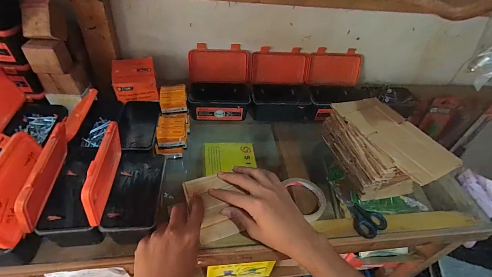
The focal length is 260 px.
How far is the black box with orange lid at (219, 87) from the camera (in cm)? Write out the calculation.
Endpoints: (232, 43), (232, 121)
Actual size ~ 18.6 cm
Size in the image = 121 - 43 = 78 px
Depth = focal length * actual size / size in the image = 260 * 18.6 / 78 = 62.0 cm
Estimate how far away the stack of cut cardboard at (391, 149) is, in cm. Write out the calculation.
Endpoints: (351, 101), (408, 194)
Actual size ~ 21.8 cm
Size in the image = sqrt((408 - 351)**2 + (194 - 101)**2) = 109 px
Depth = focal length * actual size / size in the image = 260 * 21.8 / 109 = 52.0 cm
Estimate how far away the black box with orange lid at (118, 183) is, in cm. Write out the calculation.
Endpoints: (159, 154), (118, 243)
Actual size ~ 15.0 cm
Size in the image = sqrt((159 - 118)**2 + (243 - 154)**2) = 98 px
Depth = focal length * actual size / size in the image = 260 * 15.0 / 98 = 39.8 cm
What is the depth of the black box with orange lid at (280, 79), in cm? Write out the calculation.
Endpoints: (268, 46), (268, 121)
Actual size ~ 18.7 cm
Size in the image = 121 - 46 = 75 px
Depth = focal length * actual size / size in the image = 260 * 18.7 / 75 = 64.8 cm
